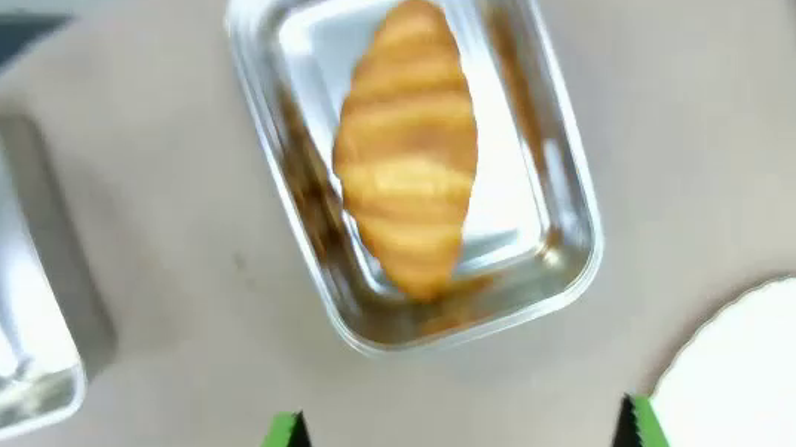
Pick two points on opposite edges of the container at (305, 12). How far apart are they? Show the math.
Physical size ≈ 12.8 cm
Edges: (275, 179), (563, 83)
Size in the image = √((563 − 275)² + (179 − 83)²) = 304 px
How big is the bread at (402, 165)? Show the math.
Physical size ≈ 12.7 cm
Edges: (384, 268), (433, 4)
Size in the image = √((433 − 384)² + (268 − 4)²) = 269 px
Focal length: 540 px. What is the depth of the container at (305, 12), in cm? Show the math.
Distance from the camera = focal length × physical size / size in the image = 540 × 12.8 / 304 = 22.7 cm
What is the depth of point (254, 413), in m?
0.31
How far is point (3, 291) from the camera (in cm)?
27.7
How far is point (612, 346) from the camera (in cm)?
30.8
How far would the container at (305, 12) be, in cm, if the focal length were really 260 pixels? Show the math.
Distance from the camera = focal length × physical size / size in the image = 260 × 12.8 / 304 = 10.9 cm
